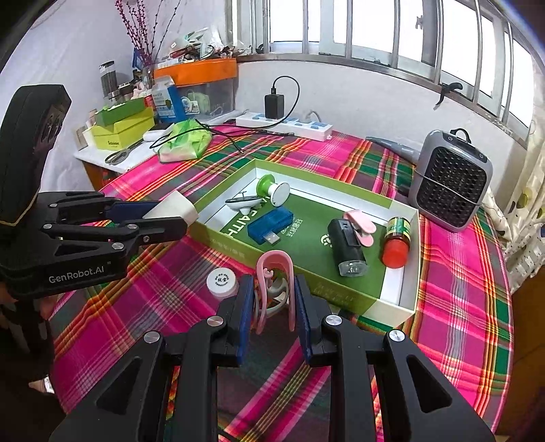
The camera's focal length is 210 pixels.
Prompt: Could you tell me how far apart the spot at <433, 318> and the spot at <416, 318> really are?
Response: 2.4cm

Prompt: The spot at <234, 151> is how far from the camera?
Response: 39.9cm

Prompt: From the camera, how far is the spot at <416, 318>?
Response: 15.3cm

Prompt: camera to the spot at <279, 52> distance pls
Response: 53.2cm

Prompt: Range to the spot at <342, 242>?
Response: 19.8cm

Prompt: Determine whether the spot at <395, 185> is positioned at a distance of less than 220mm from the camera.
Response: no

